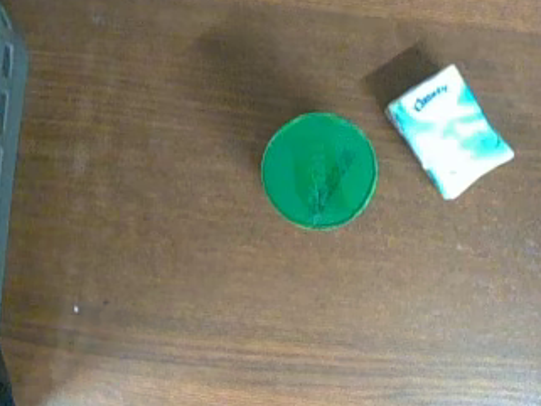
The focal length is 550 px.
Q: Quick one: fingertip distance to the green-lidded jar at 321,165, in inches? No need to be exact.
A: I'd put it at 9 inches.
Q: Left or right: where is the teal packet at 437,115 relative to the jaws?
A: Easy: right.
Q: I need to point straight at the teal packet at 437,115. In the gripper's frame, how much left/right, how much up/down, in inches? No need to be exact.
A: Move the gripper 4 inches to the right and 2 inches down.
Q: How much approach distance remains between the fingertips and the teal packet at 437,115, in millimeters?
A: 271 millimeters.
